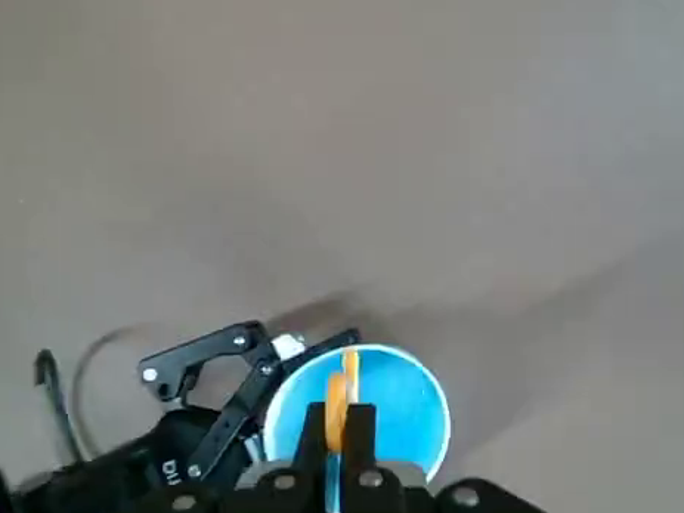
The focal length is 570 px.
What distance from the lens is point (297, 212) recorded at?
1.136 feet

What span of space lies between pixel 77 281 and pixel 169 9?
0.19 meters

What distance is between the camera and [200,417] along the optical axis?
286 millimetres

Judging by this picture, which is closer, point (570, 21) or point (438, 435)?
point (438, 435)

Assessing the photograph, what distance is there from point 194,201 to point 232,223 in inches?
1.17

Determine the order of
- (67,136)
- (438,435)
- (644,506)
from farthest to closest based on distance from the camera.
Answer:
(67,136) > (644,506) > (438,435)

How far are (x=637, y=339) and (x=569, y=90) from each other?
0.460ft

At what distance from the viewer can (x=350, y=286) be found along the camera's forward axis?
0.34 metres

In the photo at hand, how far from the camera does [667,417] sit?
0.29 metres

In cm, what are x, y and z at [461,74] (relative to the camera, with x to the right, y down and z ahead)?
(6.9, -10.5, 32.2)

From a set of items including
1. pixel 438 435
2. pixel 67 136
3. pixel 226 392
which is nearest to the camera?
pixel 438 435

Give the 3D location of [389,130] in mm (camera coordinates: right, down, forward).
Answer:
(28, -74, 333)

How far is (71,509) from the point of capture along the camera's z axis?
0.27 metres

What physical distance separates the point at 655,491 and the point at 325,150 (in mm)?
260

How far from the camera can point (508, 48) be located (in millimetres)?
316

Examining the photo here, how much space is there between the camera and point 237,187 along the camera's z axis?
1.169 feet

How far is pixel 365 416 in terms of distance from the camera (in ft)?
0.47

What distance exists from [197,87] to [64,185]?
112 mm

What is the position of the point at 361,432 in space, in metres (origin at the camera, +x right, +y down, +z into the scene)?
(0.005, 0.040, 0.133)

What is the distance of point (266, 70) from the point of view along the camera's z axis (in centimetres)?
35.2

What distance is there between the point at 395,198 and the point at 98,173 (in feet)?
0.65

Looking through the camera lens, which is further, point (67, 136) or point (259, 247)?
point (67, 136)

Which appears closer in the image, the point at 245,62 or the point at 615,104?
the point at 615,104
